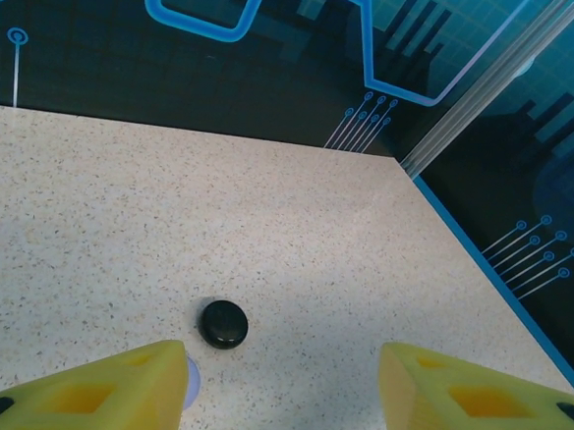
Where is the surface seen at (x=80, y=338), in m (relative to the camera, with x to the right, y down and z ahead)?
(-0.170, 0.101, 0.306)

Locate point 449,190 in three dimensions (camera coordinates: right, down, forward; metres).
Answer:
(0.363, -0.054, 0.864)

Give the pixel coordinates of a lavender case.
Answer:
(191, 380)

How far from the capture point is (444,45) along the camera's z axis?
26.32 inches

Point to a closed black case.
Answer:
(224, 323)

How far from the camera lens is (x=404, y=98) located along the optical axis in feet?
2.415

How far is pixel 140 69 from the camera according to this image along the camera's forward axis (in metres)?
0.466

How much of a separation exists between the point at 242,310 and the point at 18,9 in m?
0.369

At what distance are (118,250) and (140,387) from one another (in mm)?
339

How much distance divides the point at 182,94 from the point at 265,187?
0.174 metres

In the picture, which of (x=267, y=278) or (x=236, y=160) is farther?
(x=236, y=160)

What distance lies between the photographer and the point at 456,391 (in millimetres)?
67

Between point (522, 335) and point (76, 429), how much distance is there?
29.98 inches

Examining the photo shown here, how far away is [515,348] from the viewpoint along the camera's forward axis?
0.618m

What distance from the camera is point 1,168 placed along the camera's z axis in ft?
1.219

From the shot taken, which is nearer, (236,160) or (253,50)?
(253,50)

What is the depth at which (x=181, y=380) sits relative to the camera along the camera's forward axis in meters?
0.091

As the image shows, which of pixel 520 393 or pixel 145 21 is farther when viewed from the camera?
pixel 145 21

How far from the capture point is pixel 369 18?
557 mm
